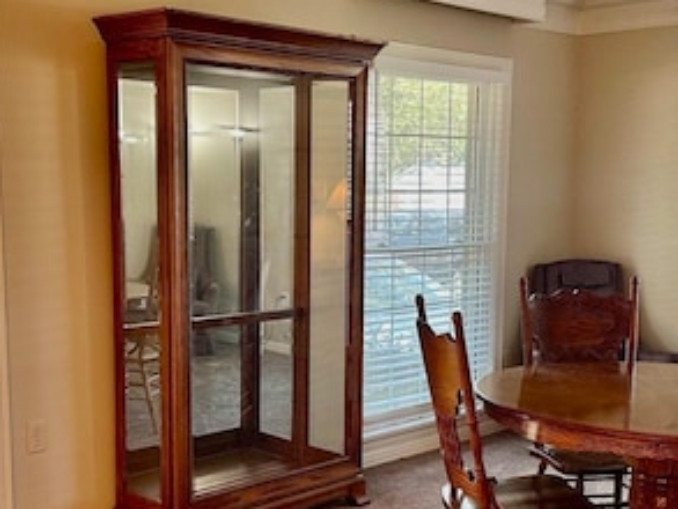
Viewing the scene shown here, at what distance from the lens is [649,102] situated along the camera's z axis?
17.8 feet

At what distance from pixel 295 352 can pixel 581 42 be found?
282 centimetres

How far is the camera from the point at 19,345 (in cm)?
345

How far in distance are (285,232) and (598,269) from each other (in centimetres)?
230

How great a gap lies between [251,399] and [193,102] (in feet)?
3.84

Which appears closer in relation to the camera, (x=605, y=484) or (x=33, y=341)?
(x=33, y=341)

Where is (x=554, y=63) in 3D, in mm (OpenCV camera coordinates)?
(1200, -1057, 5589)

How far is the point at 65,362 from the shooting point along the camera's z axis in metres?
3.59

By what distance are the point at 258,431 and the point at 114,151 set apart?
1217 mm

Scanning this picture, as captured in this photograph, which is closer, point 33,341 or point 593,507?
point 593,507

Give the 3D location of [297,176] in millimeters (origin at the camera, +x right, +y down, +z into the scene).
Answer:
(-166, -306, 3987)

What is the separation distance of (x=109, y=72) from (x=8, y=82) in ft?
1.17

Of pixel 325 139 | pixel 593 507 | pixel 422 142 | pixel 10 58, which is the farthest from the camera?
pixel 422 142

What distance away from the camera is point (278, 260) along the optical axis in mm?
3928

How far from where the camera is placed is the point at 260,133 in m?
3.85

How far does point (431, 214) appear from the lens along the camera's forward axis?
16.3 ft

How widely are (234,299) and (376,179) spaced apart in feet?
3.92

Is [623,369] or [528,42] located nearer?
[623,369]

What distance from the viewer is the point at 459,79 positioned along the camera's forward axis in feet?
16.5

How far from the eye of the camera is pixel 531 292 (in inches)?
216

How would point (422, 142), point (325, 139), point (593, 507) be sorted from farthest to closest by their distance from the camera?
point (422, 142) > point (325, 139) > point (593, 507)

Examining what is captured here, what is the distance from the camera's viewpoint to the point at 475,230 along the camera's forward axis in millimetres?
5222

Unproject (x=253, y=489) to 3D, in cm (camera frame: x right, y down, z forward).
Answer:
(-33, 90, 371)
